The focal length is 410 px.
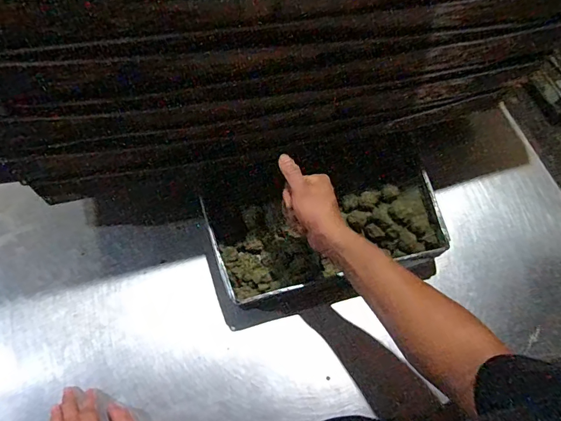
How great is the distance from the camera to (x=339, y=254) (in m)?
0.50

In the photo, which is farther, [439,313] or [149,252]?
[149,252]

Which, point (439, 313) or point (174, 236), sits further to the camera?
point (174, 236)

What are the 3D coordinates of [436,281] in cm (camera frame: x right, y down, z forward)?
(26.8, 12.1, 67.3)

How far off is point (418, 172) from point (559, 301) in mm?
327

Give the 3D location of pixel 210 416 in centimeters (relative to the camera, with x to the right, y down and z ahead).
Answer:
(-9.9, 30.1, 58.9)

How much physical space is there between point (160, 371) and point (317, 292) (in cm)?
26.1

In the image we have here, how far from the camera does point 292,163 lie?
1.779ft

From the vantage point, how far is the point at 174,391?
23.68 inches

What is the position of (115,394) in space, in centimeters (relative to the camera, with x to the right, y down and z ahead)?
(-23.4, 26.5, 59.0)

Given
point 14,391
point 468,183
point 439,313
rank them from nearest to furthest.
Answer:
point 439,313 → point 14,391 → point 468,183

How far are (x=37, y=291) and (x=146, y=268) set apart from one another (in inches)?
6.44

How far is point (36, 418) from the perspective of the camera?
22.79 inches

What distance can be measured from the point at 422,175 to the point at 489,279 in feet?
0.71

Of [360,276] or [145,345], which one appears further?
[145,345]

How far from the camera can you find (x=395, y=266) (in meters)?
0.48

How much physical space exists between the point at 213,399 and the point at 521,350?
0.50 meters

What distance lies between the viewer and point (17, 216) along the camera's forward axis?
71.4cm

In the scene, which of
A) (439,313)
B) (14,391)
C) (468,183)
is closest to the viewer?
(439,313)

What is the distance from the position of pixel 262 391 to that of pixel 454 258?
0.39 meters

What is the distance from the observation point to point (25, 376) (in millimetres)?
603

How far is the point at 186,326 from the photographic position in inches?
24.98

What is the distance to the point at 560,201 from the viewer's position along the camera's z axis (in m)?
0.74
